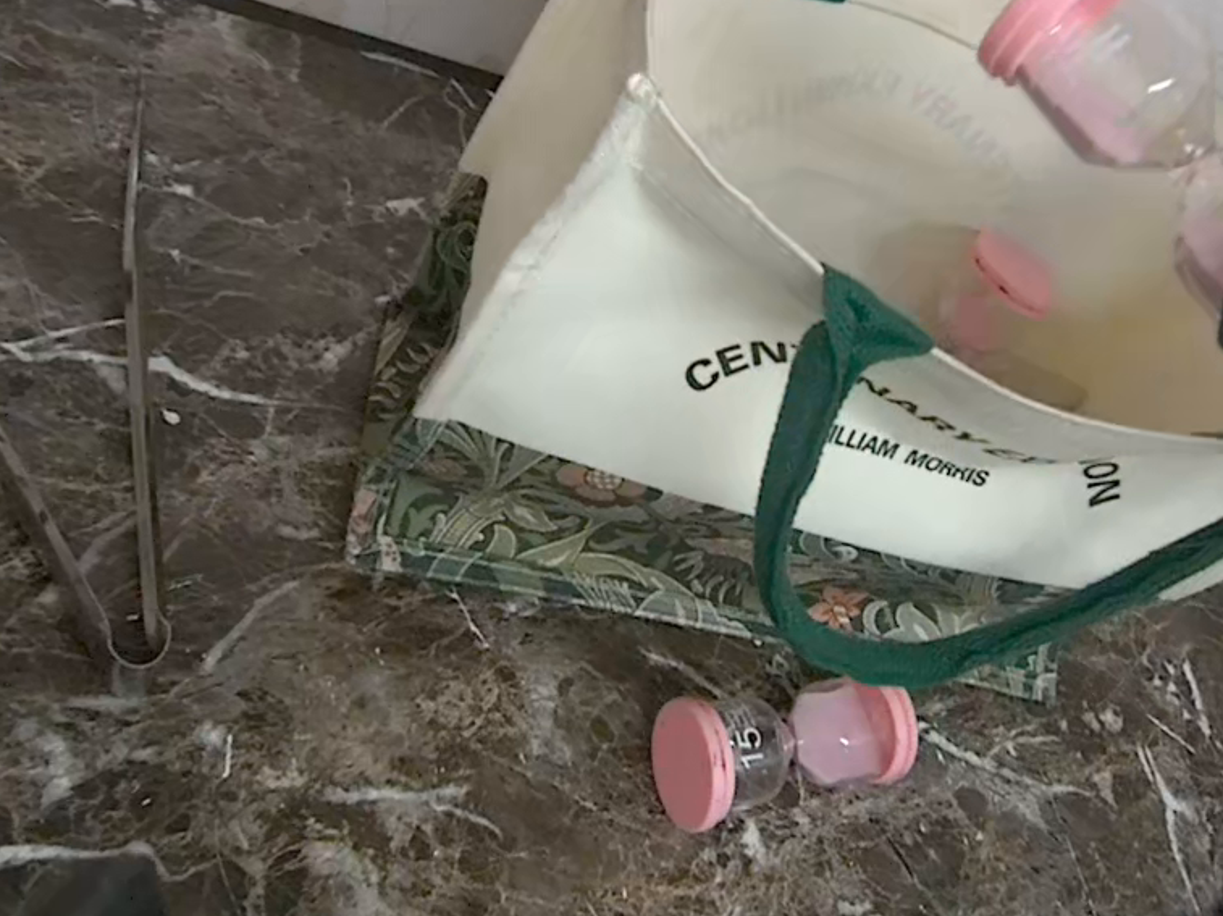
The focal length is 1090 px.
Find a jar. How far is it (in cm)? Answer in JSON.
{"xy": [726, 748], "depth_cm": 38.1}
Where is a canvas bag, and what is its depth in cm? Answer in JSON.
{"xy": [758, 49], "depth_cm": 39.9}
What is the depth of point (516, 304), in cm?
31.3
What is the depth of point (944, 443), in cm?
38.8
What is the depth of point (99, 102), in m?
0.465
